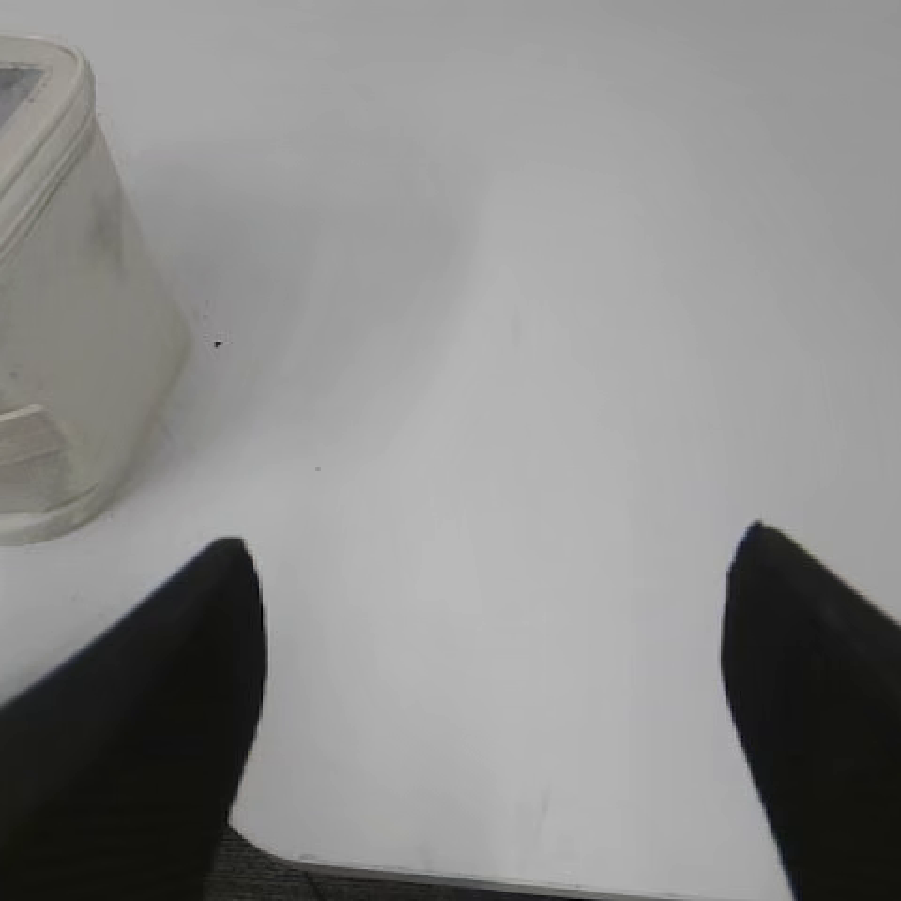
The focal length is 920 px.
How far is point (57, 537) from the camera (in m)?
0.368
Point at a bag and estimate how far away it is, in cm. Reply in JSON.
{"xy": [15, 320], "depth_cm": 29.6}
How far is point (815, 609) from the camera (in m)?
0.096
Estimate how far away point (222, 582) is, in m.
0.103
